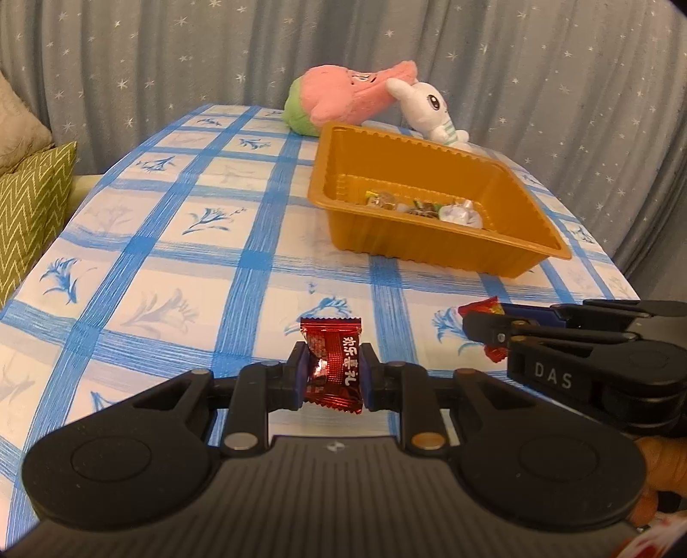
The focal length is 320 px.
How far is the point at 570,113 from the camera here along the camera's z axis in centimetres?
65.6

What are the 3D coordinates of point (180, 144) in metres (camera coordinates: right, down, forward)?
(-0.241, -0.199, 0.434)

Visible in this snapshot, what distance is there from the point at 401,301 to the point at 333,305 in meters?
0.059

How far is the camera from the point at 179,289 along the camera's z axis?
23.4 centimetres

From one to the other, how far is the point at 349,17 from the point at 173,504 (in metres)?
0.890

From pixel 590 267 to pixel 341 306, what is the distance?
410mm

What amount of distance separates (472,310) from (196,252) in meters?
0.229

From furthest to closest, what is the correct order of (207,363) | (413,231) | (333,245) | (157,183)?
(157,183) > (333,245) > (413,231) > (207,363)

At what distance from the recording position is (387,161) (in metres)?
0.407

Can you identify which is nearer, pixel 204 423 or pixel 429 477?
pixel 429 477

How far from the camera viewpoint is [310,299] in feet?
0.824

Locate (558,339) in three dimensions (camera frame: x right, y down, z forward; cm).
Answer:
(9.7, 3.0, 11.2)

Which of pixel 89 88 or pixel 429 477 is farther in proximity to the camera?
pixel 89 88

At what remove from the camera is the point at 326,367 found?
0.498 ft

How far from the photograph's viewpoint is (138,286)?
0.740ft

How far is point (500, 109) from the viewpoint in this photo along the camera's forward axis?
0.719 m

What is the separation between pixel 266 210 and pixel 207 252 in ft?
0.295

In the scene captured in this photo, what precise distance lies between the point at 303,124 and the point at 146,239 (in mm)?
342

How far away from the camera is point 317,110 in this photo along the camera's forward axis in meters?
0.443

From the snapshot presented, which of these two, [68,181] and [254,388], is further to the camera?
[68,181]

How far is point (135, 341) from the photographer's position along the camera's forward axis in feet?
0.619

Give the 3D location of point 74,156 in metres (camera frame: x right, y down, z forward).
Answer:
(-0.700, -0.310, 0.608)

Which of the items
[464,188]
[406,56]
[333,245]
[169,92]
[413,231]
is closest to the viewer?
[413,231]
